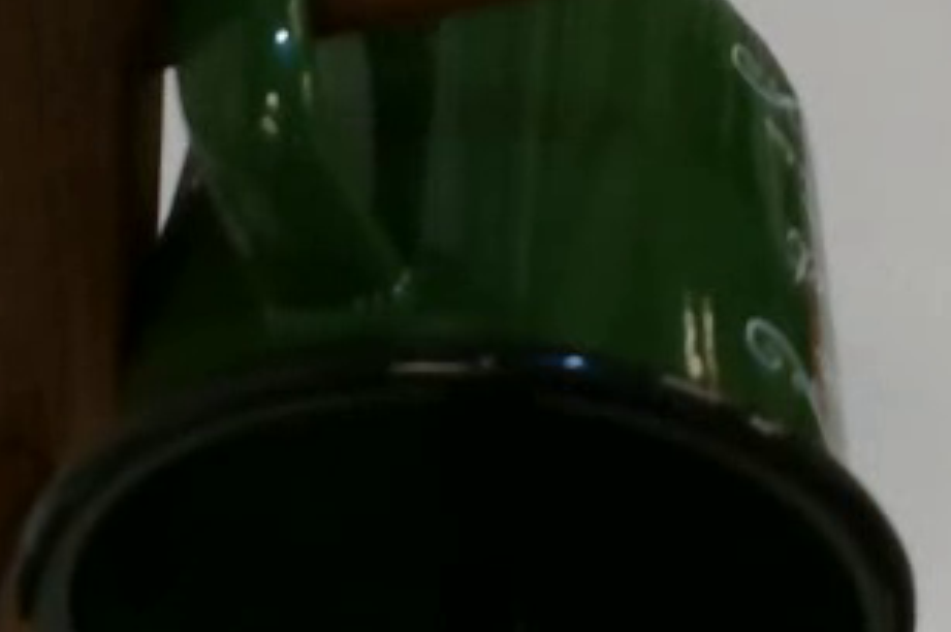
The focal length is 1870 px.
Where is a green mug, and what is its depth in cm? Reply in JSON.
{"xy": [565, 298], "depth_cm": 17.1}
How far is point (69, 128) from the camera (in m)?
0.17
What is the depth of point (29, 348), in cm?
20.2
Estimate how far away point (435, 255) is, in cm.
17.4
